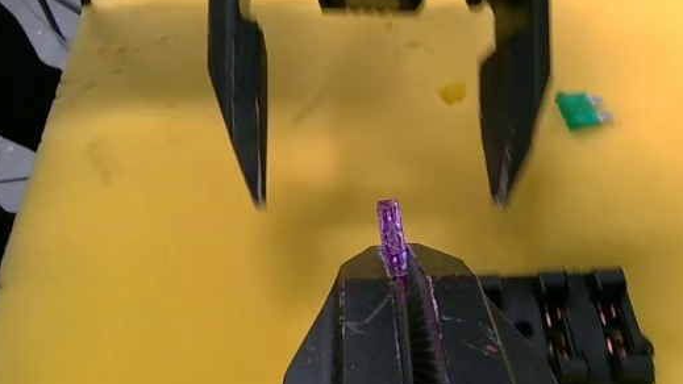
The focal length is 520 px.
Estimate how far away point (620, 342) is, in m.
0.135
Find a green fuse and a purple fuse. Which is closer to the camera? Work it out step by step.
Green fuse: pixel (582, 109), depth: about 20.2 cm
Purple fuse: pixel (390, 232), depth: about 10.5 cm
Compare the depths: 10.5 < 20.2
Closer: purple fuse
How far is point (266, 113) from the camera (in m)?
0.168
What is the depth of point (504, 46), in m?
0.166
